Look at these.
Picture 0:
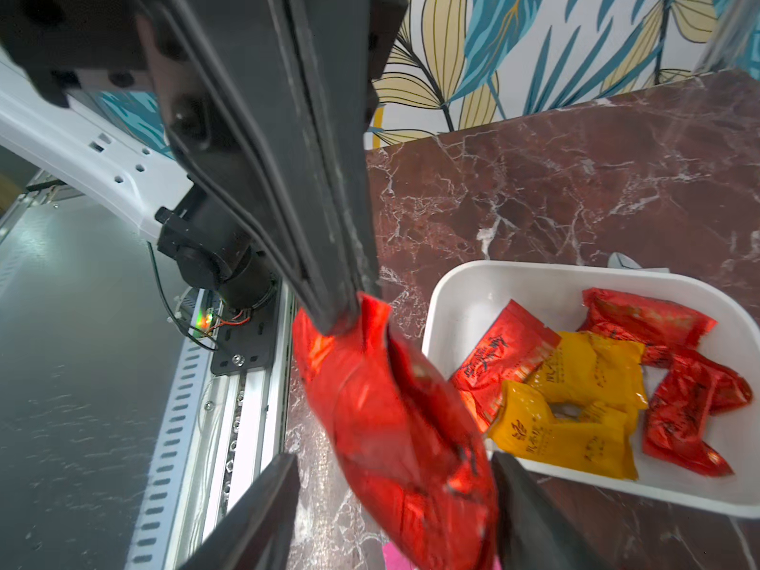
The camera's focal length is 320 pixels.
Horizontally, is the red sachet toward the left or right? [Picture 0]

right

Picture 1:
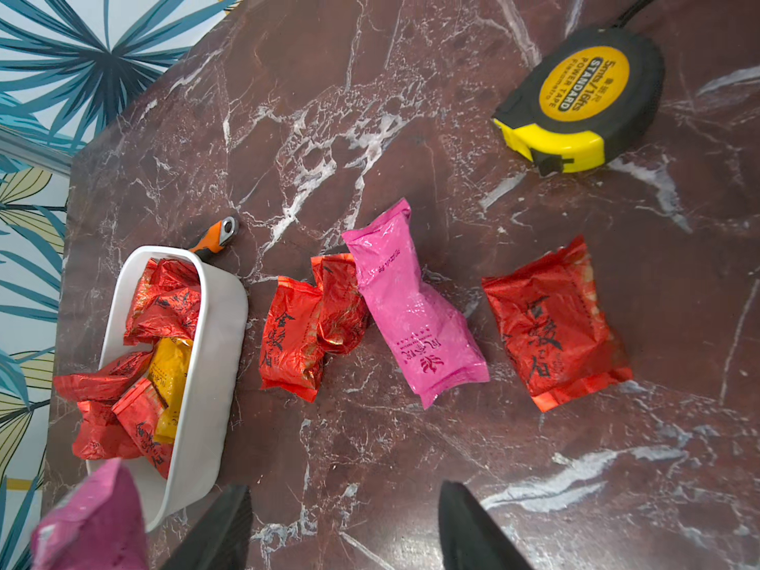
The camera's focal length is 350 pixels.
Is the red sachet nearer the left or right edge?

right

